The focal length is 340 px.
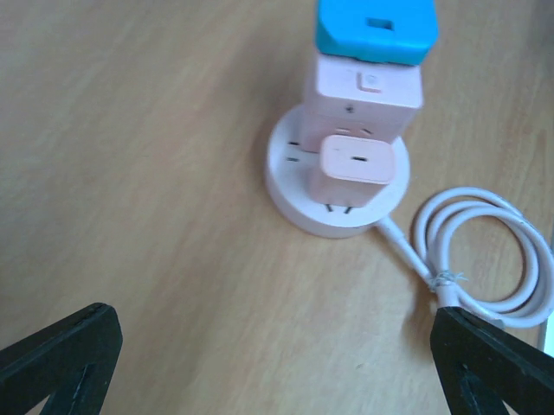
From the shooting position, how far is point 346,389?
8.40 inches

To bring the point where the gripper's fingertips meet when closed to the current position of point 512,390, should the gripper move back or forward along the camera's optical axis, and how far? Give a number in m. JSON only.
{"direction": "back", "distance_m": 0.032}

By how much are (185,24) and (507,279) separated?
1.093 ft

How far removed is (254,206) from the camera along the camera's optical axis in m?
0.25

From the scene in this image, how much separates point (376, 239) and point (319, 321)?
0.07m

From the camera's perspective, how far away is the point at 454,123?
11.38 inches

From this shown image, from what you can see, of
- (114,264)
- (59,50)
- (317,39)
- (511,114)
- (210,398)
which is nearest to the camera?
(317,39)

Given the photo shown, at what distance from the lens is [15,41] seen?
0.900 ft

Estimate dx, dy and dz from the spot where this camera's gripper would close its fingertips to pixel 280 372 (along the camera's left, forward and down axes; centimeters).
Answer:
(-0.3, 11.7, 7.2)

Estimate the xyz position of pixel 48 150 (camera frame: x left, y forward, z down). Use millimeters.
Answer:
(166, 246, -40)

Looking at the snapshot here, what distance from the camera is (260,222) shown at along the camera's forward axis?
0.24m

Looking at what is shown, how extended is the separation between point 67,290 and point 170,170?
0.342 ft

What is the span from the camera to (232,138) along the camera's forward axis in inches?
10.38

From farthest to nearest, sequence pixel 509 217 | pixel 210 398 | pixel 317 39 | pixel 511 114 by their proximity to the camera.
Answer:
pixel 511 114
pixel 509 217
pixel 210 398
pixel 317 39

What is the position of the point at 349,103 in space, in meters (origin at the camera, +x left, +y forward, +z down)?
(-0.040, 0.181, -0.055)

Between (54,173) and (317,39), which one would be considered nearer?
(317,39)

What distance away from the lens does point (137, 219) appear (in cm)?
23.6

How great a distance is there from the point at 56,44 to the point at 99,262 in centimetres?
19.0

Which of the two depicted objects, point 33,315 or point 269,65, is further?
point 269,65

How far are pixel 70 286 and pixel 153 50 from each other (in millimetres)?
197

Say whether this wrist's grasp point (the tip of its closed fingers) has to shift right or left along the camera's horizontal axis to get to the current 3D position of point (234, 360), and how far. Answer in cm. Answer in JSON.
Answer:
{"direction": "left", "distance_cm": 2.6}

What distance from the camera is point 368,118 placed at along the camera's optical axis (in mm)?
192

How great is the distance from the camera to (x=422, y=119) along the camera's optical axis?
0.29 metres

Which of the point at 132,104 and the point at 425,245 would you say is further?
the point at 132,104

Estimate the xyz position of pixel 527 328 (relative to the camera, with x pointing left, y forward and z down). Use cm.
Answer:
(-17.9, 23.7, 8.8)

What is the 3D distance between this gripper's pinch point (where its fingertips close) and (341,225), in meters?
0.13

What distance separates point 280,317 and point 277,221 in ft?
0.22
